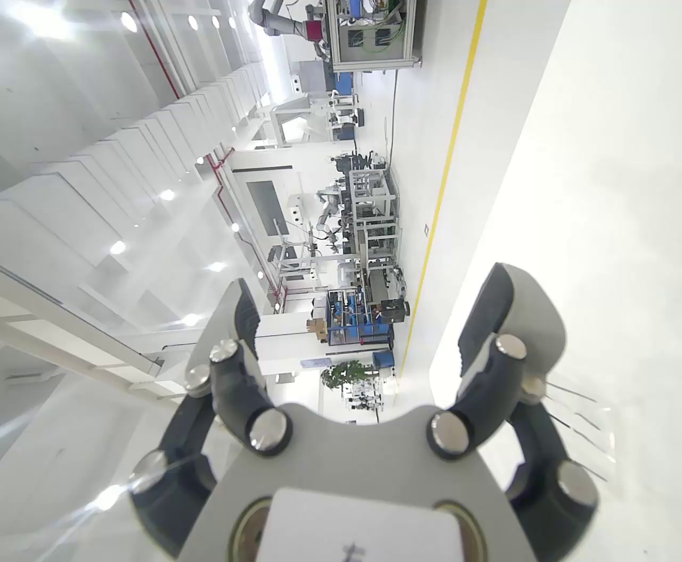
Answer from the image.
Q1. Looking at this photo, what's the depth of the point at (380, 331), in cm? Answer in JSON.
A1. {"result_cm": 541.0}

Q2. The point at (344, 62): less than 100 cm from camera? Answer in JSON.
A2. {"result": false}

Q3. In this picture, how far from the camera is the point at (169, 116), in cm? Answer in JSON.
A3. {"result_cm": 370.4}

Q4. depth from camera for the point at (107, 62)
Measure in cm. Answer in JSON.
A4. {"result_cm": 336.9}

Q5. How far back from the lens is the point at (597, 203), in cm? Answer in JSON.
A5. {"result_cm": 21.8}

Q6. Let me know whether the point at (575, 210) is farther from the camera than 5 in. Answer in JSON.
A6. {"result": true}

